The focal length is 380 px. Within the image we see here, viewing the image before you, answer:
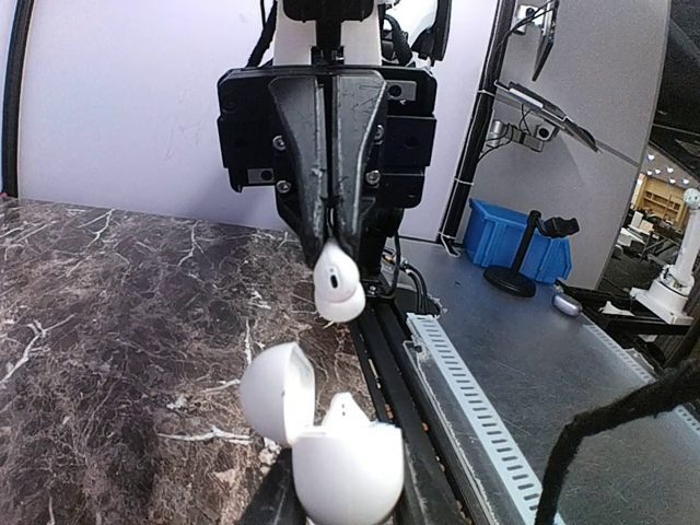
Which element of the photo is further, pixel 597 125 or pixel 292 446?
pixel 597 125

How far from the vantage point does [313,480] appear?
6.5 centimetres

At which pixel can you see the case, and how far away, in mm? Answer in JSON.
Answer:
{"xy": [348, 465], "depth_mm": 64}

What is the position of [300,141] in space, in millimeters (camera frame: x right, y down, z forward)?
(-13, -40, 119)

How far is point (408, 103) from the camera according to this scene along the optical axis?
164mm

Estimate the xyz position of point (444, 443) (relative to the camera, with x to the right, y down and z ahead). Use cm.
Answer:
(8.9, 15.3, 28.9)

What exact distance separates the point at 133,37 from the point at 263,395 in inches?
30.65

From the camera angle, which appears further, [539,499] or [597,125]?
[597,125]

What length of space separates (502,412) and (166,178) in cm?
70.4

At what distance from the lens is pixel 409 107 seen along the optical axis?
165 millimetres

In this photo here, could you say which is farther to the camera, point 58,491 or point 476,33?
point 476,33

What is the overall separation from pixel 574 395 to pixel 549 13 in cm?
61.1

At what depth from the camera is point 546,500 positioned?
234 millimetres

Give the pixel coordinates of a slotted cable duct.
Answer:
(481,416)

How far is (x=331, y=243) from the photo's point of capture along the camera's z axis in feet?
0.350

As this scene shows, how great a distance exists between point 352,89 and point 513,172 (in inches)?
39.06

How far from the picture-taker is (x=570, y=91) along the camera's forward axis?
912 mm

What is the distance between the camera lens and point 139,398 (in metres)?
0.261

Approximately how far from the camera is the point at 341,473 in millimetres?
64
